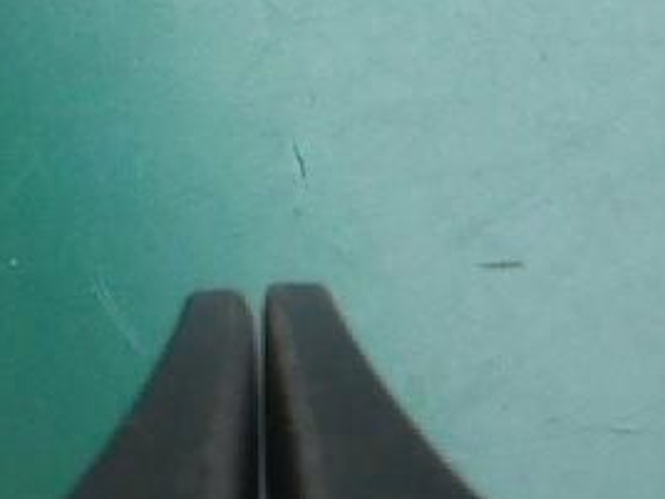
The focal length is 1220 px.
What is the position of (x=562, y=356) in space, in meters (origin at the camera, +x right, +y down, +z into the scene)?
(0.048, 0.022, 0.271)

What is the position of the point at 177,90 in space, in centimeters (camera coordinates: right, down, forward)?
(-3.7, -3.8, 29.1)

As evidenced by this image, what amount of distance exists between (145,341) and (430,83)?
89mm

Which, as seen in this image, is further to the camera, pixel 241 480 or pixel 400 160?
pixel 400 160

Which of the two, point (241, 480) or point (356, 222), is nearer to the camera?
point (241, 480)

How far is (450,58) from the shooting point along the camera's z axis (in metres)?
0.290

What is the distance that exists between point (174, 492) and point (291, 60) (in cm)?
21.7

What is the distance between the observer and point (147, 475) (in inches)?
3.39

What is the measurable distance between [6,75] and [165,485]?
0.227 metres

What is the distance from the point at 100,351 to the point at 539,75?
11.8 cm

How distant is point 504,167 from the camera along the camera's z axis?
28.2 centimetres

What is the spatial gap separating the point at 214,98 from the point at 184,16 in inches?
0.92

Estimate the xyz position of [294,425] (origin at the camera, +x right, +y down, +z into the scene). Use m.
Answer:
(-0.003, 0.013, 0.093)

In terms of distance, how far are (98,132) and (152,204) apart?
0.075 feet

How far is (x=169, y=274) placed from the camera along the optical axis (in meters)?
0.279

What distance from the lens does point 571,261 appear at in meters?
0.276

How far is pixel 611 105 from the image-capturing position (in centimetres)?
28.5

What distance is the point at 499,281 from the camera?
27.6 centimetres

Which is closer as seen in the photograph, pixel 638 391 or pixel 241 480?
pixel 241 480

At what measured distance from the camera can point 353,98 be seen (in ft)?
0.947

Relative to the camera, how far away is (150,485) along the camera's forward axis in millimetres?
85
